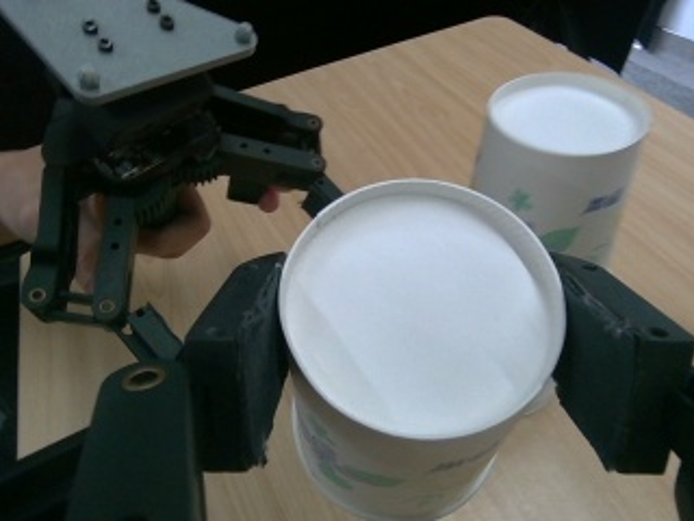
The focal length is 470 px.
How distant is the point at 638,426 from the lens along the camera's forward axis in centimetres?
6.9

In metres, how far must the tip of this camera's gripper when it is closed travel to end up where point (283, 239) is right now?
0.283

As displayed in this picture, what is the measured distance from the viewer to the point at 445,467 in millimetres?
80

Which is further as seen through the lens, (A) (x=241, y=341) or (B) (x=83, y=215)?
(B) (x=83, y=215)

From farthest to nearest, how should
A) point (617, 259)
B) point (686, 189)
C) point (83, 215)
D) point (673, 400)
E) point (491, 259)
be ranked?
point (686, 189) → point (617, 259) → point (83, 215) → point (491, 259) → point (673, 400)

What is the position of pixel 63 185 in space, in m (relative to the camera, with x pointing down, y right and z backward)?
(-0.028, -0.106, -0.182)

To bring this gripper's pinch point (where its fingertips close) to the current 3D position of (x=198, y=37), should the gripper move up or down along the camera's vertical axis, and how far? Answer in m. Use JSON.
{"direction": "up", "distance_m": 0.079}

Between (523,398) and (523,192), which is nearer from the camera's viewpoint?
(523,398)

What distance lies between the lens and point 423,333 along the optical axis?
82mm

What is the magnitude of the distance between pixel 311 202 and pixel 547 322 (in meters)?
0.155

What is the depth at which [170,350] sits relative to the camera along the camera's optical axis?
0.177m

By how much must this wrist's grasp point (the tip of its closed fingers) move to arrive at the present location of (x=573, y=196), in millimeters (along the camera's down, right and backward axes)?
(-28, 62, -44)

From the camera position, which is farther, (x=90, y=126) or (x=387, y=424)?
(x=90, y=126)

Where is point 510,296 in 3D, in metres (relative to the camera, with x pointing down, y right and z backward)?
(0.007, 0.030, -0.085)

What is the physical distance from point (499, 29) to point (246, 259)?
17.92 inches

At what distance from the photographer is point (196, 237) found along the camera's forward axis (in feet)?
0.850

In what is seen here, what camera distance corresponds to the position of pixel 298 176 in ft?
0.724

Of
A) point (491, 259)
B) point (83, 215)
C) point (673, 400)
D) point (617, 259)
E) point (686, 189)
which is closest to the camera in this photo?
point (673, 400)

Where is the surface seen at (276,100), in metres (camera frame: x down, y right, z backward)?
(-0.178, -0.078, -0.531)

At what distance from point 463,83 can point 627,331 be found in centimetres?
49.6

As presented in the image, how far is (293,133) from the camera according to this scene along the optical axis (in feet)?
0.746

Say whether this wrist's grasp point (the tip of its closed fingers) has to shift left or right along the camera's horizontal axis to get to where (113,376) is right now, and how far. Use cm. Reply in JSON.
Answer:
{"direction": "left", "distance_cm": 4.7}

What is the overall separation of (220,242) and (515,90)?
0.920 feet

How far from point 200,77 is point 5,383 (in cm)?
47.7

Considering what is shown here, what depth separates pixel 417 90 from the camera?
513mm

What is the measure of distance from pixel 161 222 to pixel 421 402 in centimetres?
20.3

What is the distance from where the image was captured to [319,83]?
0.544 m
